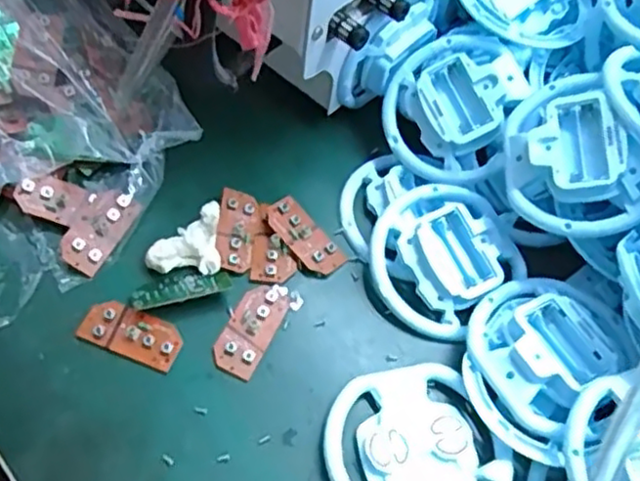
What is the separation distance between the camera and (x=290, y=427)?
0.394m

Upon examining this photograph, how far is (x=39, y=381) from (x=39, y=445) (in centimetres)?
3.7

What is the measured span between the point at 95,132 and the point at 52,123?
0.108 ft

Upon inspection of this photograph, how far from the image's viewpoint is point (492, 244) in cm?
44.4

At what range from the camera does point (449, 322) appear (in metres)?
0.435

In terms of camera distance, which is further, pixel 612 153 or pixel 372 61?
pixel 372 61

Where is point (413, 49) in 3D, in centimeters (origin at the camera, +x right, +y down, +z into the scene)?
(6.7, -13.6, 48.9)

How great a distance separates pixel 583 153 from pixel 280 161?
0.204 meters

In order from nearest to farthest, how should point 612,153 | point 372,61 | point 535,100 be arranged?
point 612,153, point 535,100, point 372,61

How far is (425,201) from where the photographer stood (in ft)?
1.517

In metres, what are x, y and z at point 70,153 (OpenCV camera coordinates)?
(-0.165, -0.057, 0.449)

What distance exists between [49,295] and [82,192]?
0.074 metres

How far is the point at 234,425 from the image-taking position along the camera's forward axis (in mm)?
393

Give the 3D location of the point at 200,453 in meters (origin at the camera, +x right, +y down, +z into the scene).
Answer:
(-0.067, 0.119, 0.383)

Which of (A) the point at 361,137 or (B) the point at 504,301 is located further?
(A) the point at 361,137

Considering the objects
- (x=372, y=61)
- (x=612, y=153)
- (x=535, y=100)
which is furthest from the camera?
(x=372, y=61)

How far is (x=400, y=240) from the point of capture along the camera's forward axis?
44.2cm

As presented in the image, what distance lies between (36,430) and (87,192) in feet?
0.515

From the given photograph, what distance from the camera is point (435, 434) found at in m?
0.389

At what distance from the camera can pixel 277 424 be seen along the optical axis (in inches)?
15.49

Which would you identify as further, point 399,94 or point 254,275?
point 399,94

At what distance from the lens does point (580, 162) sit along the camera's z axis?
408mm

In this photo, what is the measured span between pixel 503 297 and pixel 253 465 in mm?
184
